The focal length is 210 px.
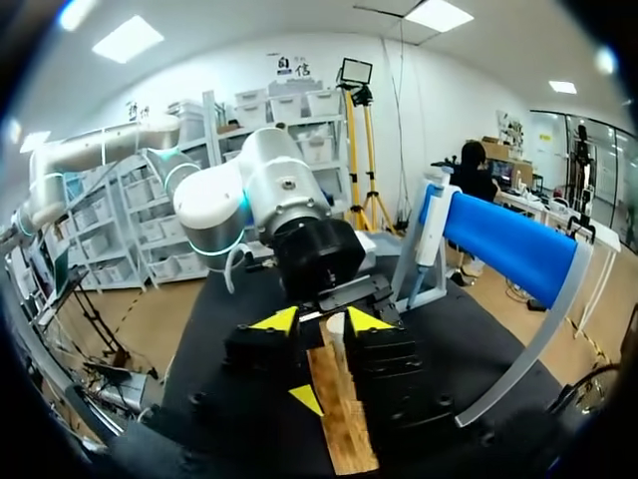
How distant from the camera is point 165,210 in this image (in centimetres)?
200.5

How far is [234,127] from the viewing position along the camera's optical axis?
1498 mm

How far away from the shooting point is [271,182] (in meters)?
0.235

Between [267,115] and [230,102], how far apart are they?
0.604 m

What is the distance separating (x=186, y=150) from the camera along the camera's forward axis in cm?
179.9

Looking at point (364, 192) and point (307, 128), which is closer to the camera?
point (307, 128)

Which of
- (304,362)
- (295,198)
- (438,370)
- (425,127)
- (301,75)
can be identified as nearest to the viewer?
(295,198)

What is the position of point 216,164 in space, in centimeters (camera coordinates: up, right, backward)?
(58.8, -90.7, -156.5)

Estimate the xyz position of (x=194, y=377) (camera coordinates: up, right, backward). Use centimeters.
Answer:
(-28.0, -24.9, -27.8)

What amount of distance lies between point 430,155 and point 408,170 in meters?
0.440

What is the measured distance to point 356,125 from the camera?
84.01 inches

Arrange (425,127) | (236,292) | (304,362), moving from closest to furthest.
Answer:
(304,362) → (236,292) → (425,127)

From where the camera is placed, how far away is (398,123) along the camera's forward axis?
224.0 centimetres

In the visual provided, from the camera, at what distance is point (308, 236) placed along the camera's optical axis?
0.149 meters

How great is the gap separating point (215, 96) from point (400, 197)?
2.567 metres

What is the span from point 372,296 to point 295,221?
11.0 cm

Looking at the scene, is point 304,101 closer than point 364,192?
Yes

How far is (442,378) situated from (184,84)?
295.6cm

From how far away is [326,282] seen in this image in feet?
0.545

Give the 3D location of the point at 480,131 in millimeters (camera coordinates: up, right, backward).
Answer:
(1711, 2651, -2482)

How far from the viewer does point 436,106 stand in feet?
7.343

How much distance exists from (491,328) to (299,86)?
2463 millimetres

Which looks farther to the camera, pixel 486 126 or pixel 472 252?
pixel 486 126
